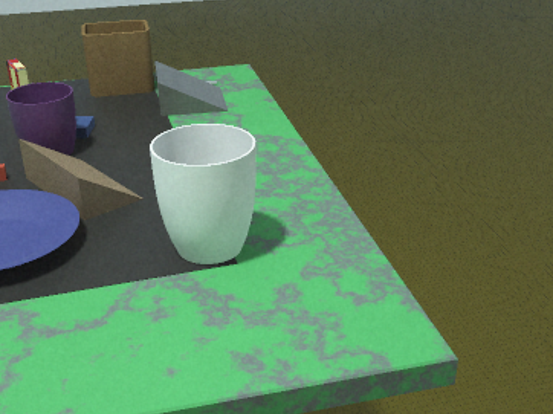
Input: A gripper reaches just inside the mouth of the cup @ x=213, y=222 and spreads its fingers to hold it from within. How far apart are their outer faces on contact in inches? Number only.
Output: 3.5
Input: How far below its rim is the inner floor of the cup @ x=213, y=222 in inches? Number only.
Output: 4.0
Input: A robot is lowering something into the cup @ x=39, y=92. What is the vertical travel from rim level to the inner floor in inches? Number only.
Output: 2.8
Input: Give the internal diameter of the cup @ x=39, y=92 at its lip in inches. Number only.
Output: 2.8
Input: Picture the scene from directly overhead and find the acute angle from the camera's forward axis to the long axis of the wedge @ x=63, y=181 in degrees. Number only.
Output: 41
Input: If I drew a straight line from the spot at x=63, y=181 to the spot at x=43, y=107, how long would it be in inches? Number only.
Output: 4.9
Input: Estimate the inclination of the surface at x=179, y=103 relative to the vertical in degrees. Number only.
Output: 0
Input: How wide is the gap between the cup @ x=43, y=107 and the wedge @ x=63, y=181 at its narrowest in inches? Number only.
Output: 0.6
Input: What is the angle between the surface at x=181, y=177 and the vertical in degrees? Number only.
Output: 1
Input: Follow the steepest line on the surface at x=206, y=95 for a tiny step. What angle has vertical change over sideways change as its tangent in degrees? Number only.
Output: 26
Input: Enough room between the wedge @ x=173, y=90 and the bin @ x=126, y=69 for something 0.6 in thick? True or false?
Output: False.
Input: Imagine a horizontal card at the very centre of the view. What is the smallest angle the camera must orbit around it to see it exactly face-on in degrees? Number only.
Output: 62
